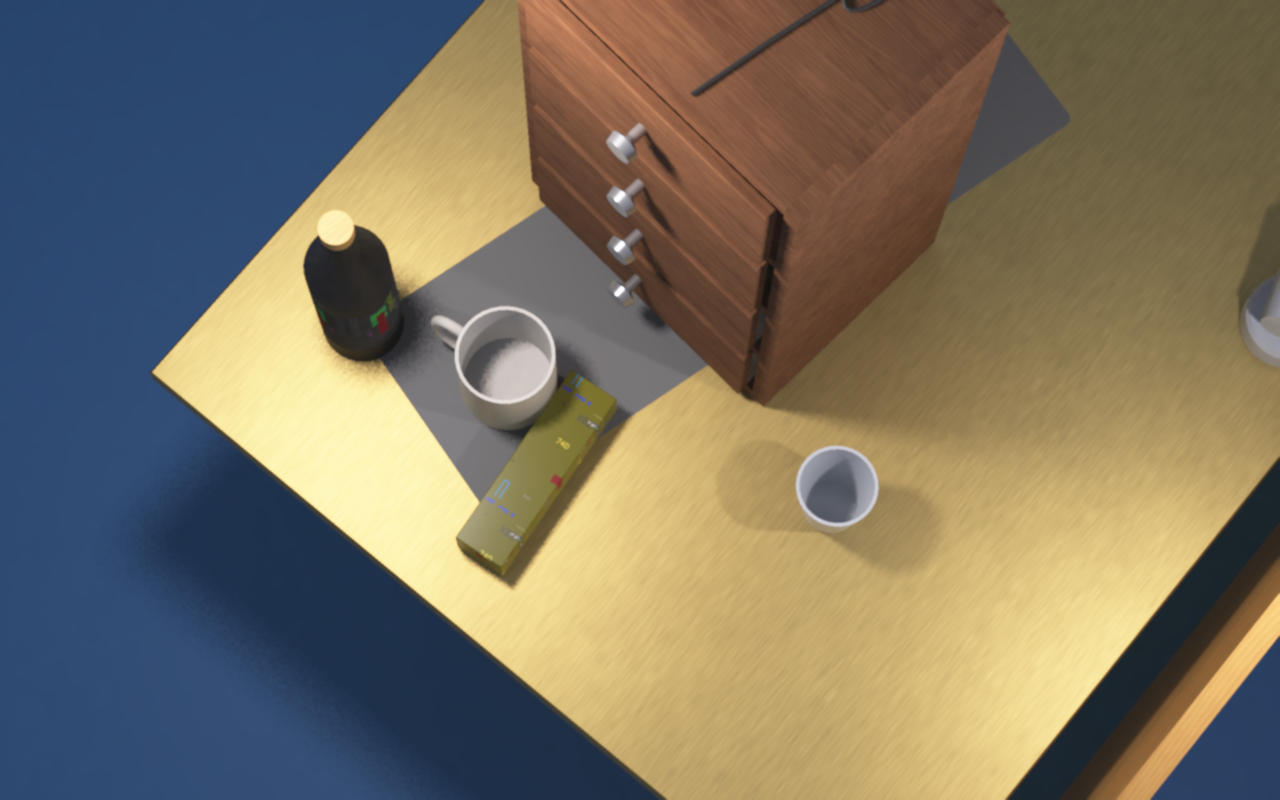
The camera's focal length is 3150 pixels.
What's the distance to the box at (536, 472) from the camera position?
Around 2.85 m.
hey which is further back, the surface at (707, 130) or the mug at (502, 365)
The mug at (502, 365).
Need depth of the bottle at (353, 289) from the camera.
Around 2.71 m.
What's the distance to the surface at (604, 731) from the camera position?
Around 2.83 m.
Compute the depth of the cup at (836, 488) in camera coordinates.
Around 2.89 m.
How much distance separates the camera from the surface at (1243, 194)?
Around 2.96 m.
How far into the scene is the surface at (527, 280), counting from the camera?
Around 2.93 m.
